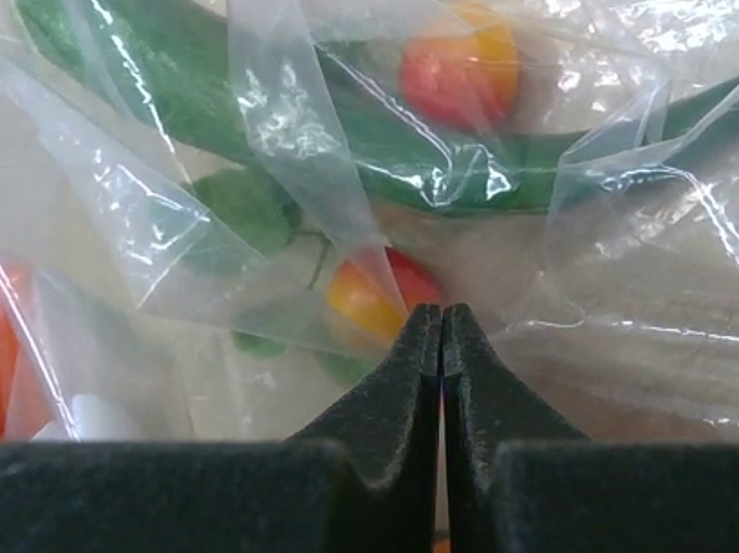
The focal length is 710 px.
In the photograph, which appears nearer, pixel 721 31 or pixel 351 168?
pixel 721 31

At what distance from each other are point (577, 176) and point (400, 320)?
0.053 m

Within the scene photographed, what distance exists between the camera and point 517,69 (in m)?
0.143

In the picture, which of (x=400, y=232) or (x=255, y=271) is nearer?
(x=400, y=232)

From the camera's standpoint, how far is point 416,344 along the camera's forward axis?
11.8cm

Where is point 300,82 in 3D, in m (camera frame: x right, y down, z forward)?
(-0.016, -0.045, 0.163)

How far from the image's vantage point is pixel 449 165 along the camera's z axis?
0.144 m

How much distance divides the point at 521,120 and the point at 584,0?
0.089 ft

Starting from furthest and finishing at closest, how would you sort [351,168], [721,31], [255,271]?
[255,271] > [351,168] > [721,31]

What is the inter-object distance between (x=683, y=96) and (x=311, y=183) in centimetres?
8.3

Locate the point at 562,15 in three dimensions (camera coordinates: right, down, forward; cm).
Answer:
(4.0, -5.4, 14.1)

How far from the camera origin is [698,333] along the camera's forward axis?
5.53 inches

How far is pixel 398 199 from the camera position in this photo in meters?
0.154

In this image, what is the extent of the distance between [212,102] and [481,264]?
0.255ft

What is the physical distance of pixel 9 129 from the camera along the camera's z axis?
0.783ft

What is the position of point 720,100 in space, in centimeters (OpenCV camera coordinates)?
(6.7, -3.4, 12.7)

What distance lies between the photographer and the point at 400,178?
0.150 metres

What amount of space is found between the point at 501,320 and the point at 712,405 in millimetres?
49

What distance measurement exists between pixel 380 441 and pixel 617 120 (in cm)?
8.9

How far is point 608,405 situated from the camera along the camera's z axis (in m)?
0.155

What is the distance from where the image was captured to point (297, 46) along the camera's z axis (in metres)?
0.163

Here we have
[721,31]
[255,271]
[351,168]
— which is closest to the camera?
[721,31]

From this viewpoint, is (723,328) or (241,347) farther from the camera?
(241,347)
